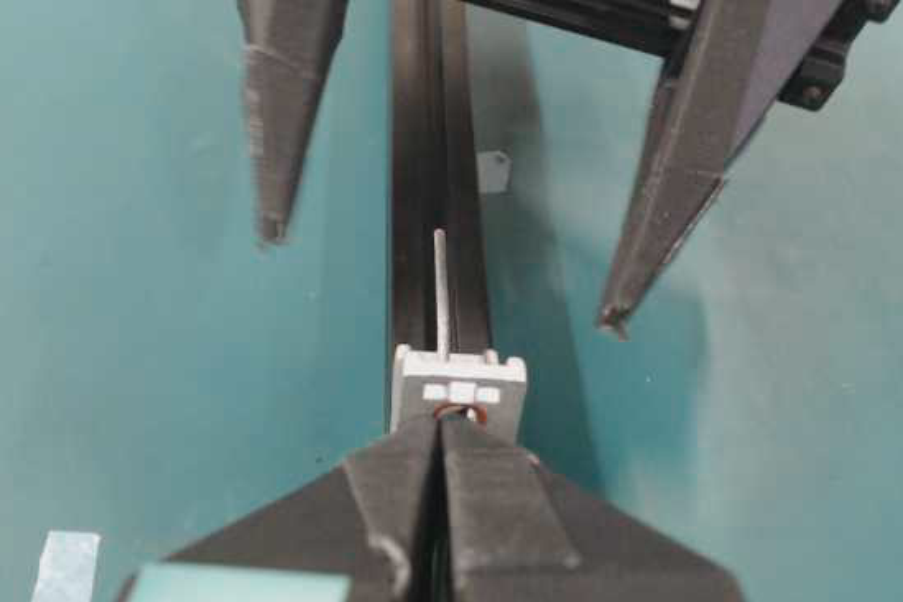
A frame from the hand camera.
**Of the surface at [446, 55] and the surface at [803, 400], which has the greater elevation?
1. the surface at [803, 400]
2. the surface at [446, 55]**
2.

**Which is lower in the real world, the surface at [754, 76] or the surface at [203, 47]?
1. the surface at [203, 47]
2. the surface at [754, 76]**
1.

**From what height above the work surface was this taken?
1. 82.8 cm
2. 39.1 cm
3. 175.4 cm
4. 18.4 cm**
4.

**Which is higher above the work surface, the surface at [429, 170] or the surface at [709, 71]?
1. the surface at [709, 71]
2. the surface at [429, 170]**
1.

